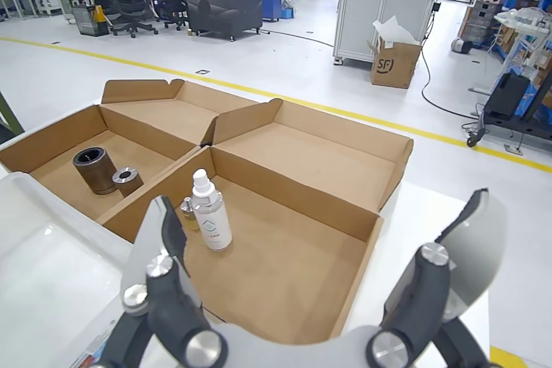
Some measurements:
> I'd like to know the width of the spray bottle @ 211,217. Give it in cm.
4.0 cm
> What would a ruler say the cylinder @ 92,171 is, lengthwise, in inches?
3.4 in
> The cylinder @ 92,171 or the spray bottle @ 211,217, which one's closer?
the spray bottle
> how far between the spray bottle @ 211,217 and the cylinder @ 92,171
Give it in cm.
25.2 cm
